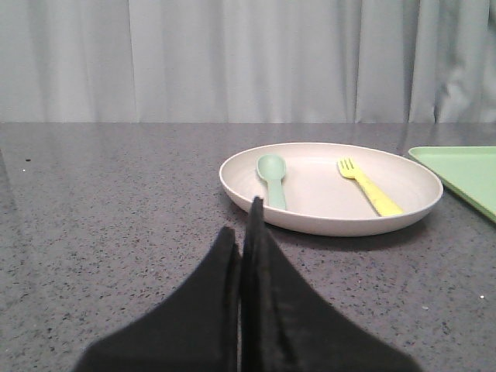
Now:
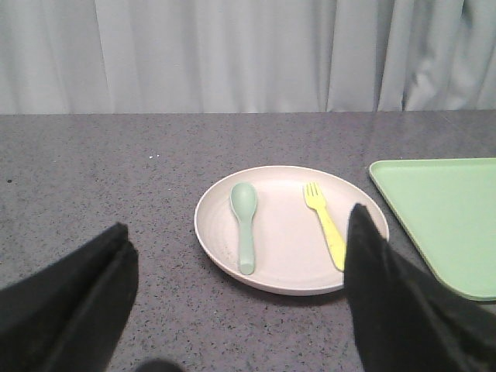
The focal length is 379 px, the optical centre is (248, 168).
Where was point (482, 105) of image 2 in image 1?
out of view
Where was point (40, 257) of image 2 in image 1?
[49, 209]
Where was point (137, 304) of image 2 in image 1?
[152, 244]
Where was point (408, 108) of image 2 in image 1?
[440, 120]
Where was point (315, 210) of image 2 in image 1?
[352, 179]
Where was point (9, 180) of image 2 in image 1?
[28, 160]
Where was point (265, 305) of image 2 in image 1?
[301, 249]
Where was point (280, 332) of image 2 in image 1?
[322, 270]
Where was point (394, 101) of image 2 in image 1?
[425, 112]
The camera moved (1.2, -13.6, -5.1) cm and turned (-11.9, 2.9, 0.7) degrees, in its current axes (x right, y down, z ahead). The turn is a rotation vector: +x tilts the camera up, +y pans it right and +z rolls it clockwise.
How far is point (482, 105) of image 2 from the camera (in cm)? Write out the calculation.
In image 1: out of view, so can't triangulate
Depth ~ 81.2 cm
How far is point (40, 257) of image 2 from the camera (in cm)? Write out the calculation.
In image 1: (49, 209)
Lens distortion: small
With the camera's turn undone = (49, 209) rotated by (11.9, -2.9, -0.7) degrees = (24, 133)
Parallax in y = 133 - 257 = -124 px
Pixels from centre = 133 - 168 = -35 px
Depth = (focal length * move down - pixels from centre * move ahead) / parallax = (379 * (-13.6) - (-35) * (-5.1)) / (-124) = (-5154.4 - 178.5) / (-124) = -5332.9 / (-124) = 43.0 cm
